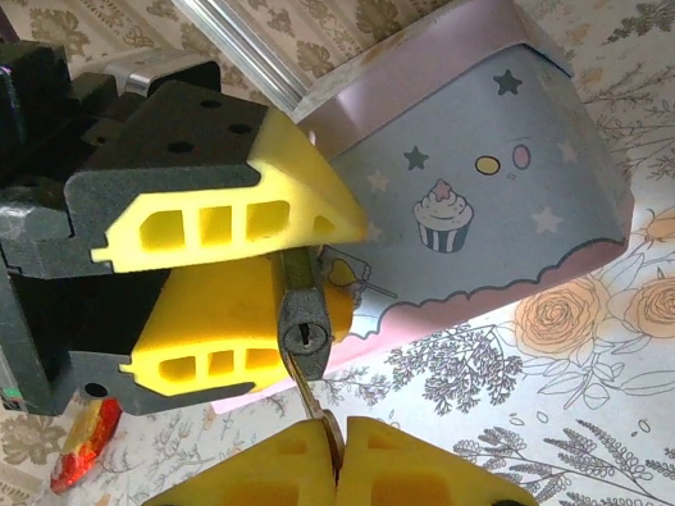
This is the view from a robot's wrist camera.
Query: distance the cartoon tin box at (478, 194) and the padlock at (305, 320)
Result: 0.056 m
Query: Estimate the distance between the camera and the padlock at (305, 320).
Result: 0.116 m
Query: How far back from the lens is the spot at pixel (133, 0)?
Result: 0.689 m
Query: Give me the direct distance from the spot at pixel (204, 74) to the spot at pixel (133, 0).
Result: 0.621 m
Query: What's the depth of the spot at pixel (201, 18) in this frame?
Result: 0.734 m
Query: ok so the cartoon tin box at (478, 194) and the spot at pixel (529, 454), which one is further away from the camera in this shot
Result: the spot at pixel (529, 454)
